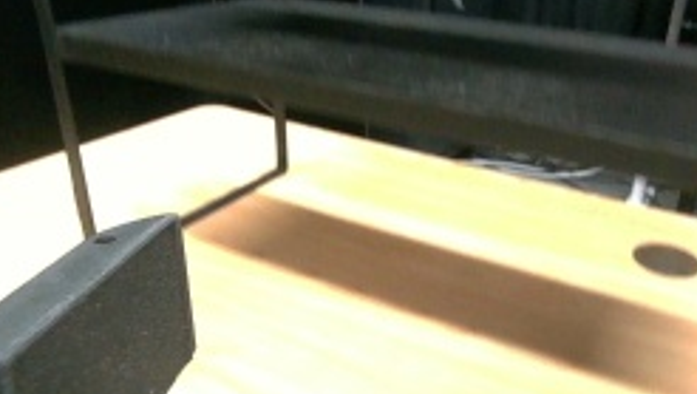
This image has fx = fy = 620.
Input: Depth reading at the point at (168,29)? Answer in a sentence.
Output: The point at (168,29) is at a depth of 36.2 centimetres.
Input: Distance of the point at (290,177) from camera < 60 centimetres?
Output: yes
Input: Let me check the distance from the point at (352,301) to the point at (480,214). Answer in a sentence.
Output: The distance from the point at (352,301) to the point at (480,214) is 13.0 centimetres.
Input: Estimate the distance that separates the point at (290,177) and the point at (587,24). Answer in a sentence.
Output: Measured in 3D, the distance from the point at (290,177) to the point at (587,24) is 191.5 centimetres.
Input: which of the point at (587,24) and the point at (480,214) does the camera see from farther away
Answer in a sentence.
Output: From the camera's viewpoint, the farther of the point at (587,24) and the point at (480,214) is the point at (587,24).
